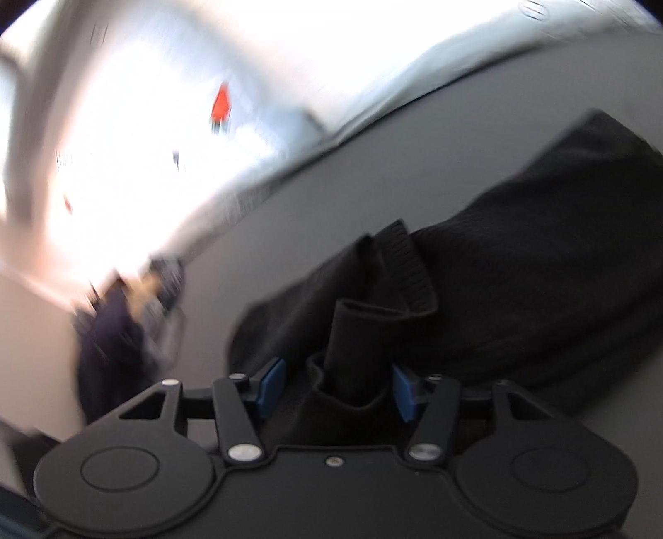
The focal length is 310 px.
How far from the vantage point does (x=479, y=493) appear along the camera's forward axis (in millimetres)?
41

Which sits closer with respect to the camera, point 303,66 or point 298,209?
point 303,66

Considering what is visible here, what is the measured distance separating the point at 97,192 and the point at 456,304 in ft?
2.086

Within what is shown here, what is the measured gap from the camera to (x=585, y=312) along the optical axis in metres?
0.119

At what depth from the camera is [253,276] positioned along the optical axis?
0.405m

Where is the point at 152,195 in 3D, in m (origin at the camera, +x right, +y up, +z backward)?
(-0.339, 0.165, -0.469)

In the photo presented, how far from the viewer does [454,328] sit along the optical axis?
14.9 centimetres

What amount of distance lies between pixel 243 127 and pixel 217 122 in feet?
0.128

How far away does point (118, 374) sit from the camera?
441 millimetres

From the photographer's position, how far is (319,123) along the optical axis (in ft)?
1.218

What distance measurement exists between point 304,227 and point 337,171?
0.306 ft

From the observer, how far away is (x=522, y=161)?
21.8 cm

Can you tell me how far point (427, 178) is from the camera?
28.3cm

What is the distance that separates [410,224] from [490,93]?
207mm

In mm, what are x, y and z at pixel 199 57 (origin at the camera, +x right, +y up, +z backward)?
(-170, 279, -270)

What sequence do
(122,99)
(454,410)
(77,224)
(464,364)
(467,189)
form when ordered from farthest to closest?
(77,224), (122,99), (467,189), (464,364), (454,410)

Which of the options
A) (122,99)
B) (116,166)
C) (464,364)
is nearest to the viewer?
(464,364)

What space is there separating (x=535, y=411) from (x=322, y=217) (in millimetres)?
326

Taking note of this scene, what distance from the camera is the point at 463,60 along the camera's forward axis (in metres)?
0.283

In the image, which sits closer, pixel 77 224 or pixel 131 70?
pixel 131 70

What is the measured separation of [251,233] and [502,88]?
417 mm

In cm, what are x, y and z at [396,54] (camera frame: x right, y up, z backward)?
(6.7, 27.1, -28.2)

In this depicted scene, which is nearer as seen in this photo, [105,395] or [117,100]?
[117,100]
